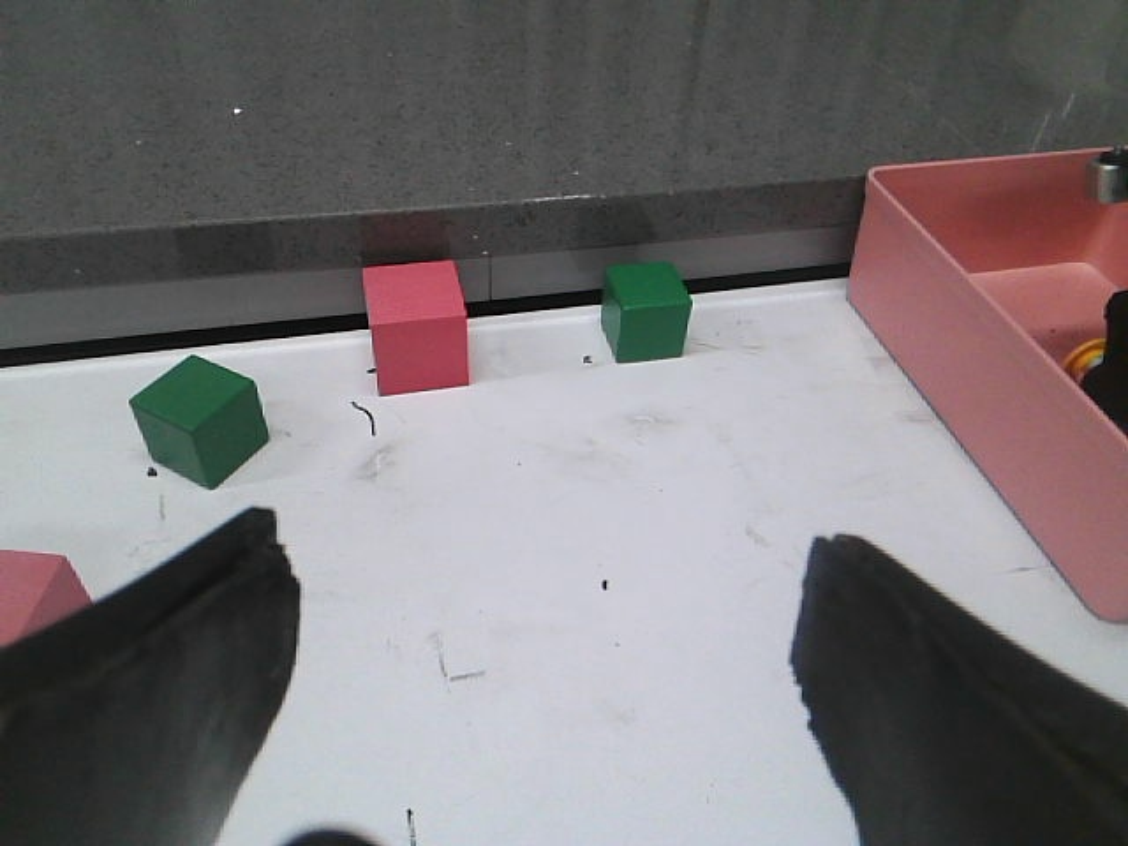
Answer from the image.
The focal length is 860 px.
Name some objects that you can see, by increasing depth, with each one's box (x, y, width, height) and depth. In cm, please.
pink box: [0, 550, 90, 97], 37.6 cm
green cube: [129, 356, 139, 132], 47.0 cm
pink box: [363, 261, 106, 134], 52.7 cm
green cube: [601, 263, 92, 100], 56.4 cm
pink box: [850, 150, 278, 470], 68.2 cm

